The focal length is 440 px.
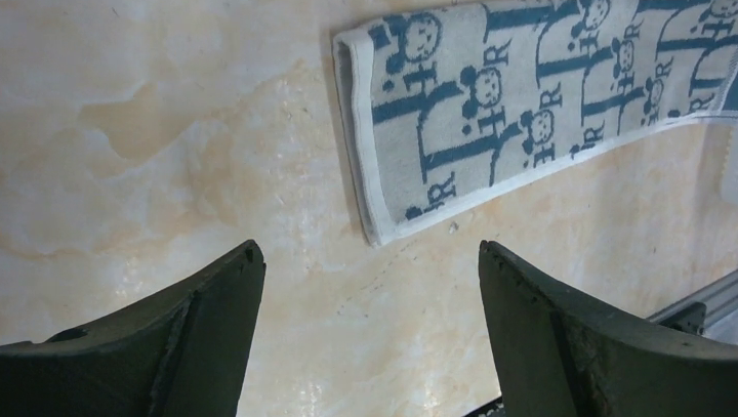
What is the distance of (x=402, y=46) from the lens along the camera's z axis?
0.233 m

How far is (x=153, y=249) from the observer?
7.88 inches

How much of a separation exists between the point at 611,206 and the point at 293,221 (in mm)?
321

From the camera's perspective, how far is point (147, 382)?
7.3 centimetres

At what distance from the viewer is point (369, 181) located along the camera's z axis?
9.67 inches

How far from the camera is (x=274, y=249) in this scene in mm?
233

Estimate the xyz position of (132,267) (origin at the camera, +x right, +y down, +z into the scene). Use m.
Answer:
(-0.105, 0.026, 0.197)

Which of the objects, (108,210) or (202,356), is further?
(108,210)

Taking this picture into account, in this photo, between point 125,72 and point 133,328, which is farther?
point 125,72

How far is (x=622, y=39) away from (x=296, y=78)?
27.9cm

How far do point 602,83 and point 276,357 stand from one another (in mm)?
314

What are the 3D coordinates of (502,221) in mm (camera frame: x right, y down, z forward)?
(100, 10, 330)

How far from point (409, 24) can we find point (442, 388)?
25.9 cm

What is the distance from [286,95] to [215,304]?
0.137m

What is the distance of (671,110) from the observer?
1.324 ft

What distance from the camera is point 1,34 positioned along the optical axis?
154 mm

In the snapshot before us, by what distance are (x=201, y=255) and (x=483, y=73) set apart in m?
0.196

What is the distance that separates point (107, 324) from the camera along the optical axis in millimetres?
82

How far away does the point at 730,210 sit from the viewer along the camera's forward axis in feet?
1.916

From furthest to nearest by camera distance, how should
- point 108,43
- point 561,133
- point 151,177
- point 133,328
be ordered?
point 561,133
point 151,177
point 108,43
point 133,328

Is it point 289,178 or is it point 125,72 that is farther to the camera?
point 289,178

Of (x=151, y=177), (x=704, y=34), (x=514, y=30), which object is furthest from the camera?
(x=704, y=34)

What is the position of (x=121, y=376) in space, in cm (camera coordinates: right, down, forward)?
(-3.6, 2.5, 6.5)
